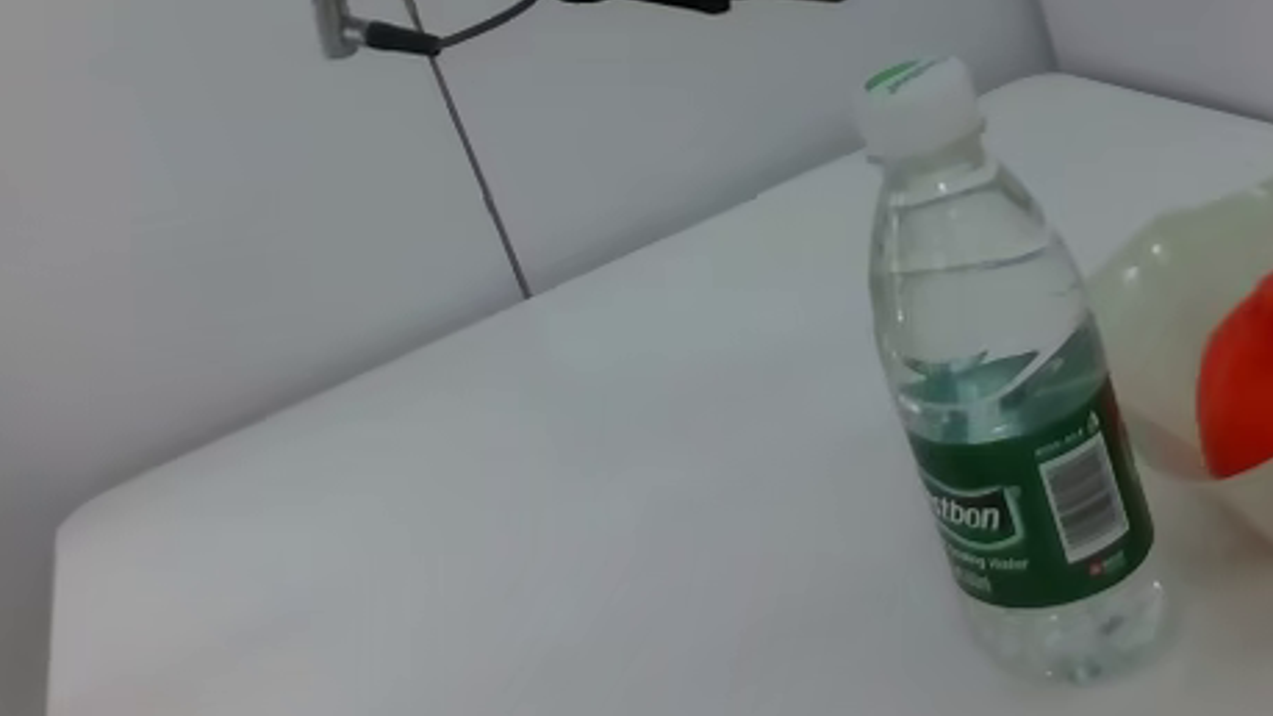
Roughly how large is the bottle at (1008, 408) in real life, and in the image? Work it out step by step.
Physical size ≈ 18.0 cm
Edges: (901, 63), (1092, 675)
Size in pixels = sqrt((1092 - 901)^2 + (675 - 63)^2) = 641 px
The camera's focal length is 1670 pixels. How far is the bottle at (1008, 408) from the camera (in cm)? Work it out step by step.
Depth = focal length * physical size / size in pixels = 1670 * 18.0 / 641 = 46.9 cm
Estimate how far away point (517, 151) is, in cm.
92.3
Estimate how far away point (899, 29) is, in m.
0.980
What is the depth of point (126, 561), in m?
0.770
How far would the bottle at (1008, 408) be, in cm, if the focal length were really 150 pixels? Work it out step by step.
Depth = focal length * physical size / size in pixels = 150 * 18.0 / 641 = 4.2 cm
